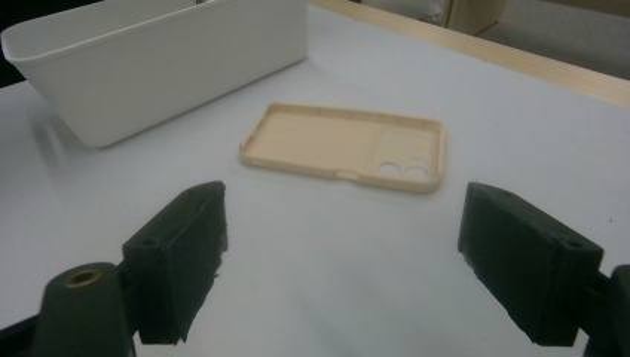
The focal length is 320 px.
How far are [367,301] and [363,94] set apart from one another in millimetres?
218

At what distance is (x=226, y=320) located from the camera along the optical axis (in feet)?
0.62

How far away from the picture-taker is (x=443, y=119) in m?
0.30

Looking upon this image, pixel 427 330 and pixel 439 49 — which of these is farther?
pixel 439 49

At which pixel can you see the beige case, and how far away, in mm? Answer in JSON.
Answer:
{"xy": [342, 145], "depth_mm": 284}

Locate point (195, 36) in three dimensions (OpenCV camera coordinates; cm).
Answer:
(-10.9, -13.1, 29.5)

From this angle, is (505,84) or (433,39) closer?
(505,84)

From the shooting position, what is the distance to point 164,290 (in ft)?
0.21

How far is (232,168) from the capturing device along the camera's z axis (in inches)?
10.81

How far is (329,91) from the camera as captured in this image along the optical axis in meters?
0.34

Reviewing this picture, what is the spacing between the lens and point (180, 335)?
0.07 metres

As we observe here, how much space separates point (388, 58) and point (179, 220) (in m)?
0.37

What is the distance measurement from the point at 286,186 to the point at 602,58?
1.99 meters

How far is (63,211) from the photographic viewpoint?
25.5 centimetres

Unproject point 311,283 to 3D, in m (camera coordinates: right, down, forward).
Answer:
(-0.002, 0.065, 0.200)

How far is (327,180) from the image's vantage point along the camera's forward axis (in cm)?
25.8

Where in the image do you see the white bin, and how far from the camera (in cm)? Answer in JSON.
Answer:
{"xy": [170, 67], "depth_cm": 29.7}

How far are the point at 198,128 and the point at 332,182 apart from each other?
151 mm

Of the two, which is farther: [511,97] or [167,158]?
[511,97]
